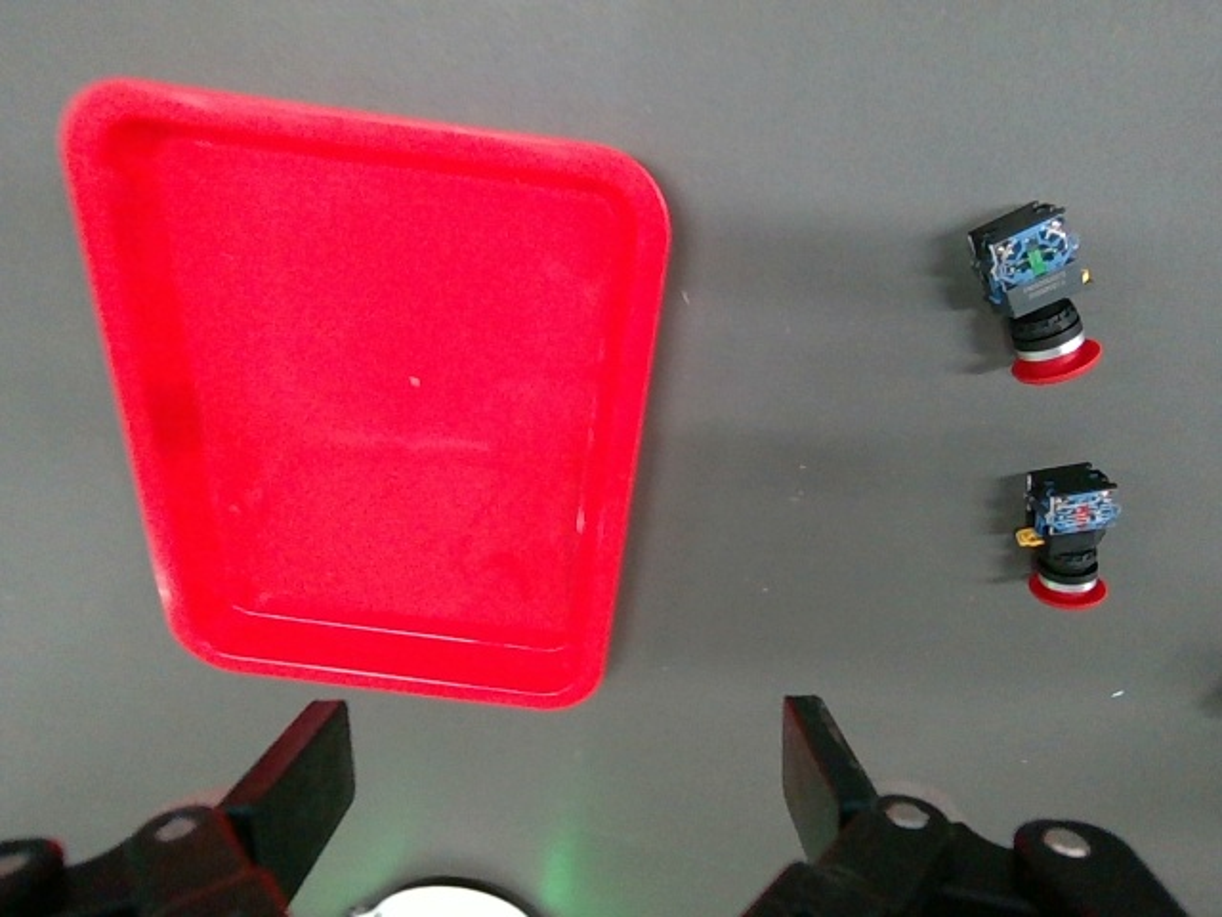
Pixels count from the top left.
the red tray at (379, 325) - width: 10.5 inches
the red tray at (379, 325) depth: 14.9 inches
